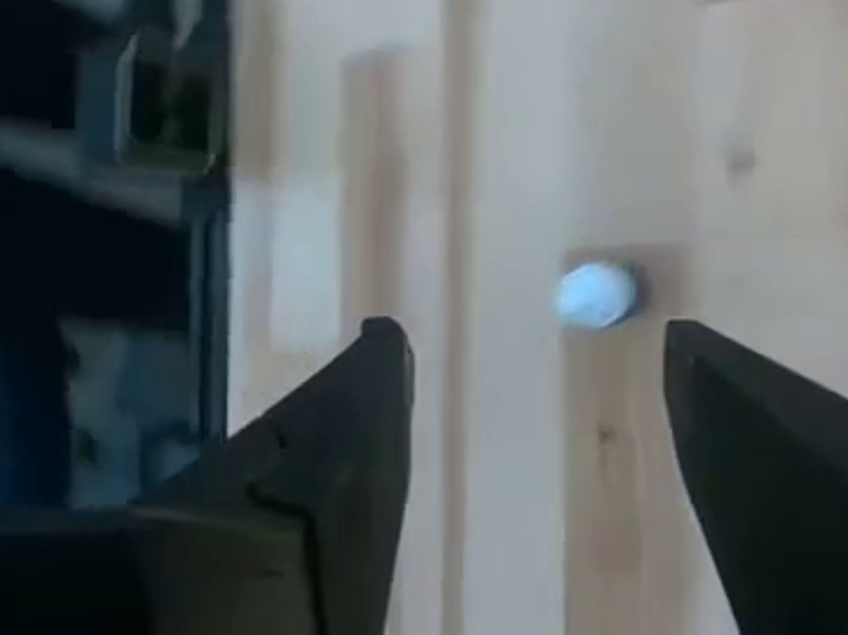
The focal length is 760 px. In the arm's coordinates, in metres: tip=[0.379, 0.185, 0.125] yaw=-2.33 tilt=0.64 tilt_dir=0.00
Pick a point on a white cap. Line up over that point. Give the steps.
White cap: at (596, 291)
Going straight down, the gripper lands at: (703, 315)
Gap right in the picture ≈ -0.020 m
Gap up in the picture ≈ 0.007 m
Picture right, in the arm's axes = (cos(yaw), sin(yaw)) = (cos(-2.33), sin(-2.33)) = (-0.688, -0.725)
Picture up, in the arm's axes = (-sin(yaw), cos(yaw)) = (0.725, -0.688)
Move = gap right × picture right + gap up × picture up = -0.020 × (-0.688, -0.725) + 0.007 × (0.725, -0.688) = (0.019, 0.010) m
Target = tip + move = (0.379, 0.185) + (0.019, 0.010) = (0.398, 0.195) m
Length of the move = √(0.019² + 0.010²) = 0.021 m
Lined up before the move (within 0.02 m)? 0.021 ≥ 0.02, so no
